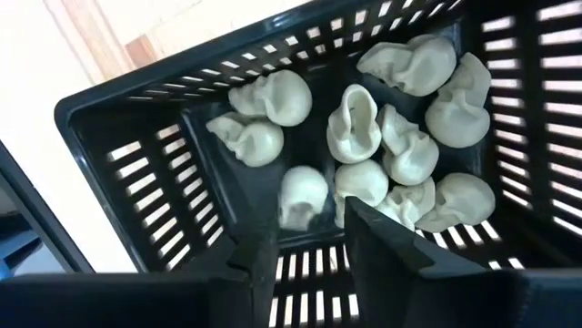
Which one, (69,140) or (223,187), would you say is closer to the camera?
(69,140)

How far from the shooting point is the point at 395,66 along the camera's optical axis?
0.348ft

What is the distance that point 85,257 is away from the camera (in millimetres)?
194

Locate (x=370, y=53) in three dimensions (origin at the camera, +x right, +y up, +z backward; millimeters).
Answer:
(30, 40, -108)

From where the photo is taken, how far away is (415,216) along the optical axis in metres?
0.132

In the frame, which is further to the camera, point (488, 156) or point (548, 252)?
point (488, 156)

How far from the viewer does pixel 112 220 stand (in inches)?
4.07

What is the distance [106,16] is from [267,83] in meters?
0.092

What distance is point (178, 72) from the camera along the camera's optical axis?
0.276 feet

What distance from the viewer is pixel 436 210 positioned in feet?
0.428

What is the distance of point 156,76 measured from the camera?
85 mm

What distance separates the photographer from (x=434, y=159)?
0.395 ft

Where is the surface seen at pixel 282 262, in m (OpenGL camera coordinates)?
(-0.003, -0.052, -0.154)

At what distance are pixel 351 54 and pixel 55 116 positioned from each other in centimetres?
10.7

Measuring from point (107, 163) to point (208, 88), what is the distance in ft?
0.146

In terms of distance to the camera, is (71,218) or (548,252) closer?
(548,252)

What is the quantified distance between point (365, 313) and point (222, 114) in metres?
0.100

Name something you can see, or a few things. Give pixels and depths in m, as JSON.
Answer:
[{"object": "black tray", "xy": [136, 118], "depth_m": 0.115}]
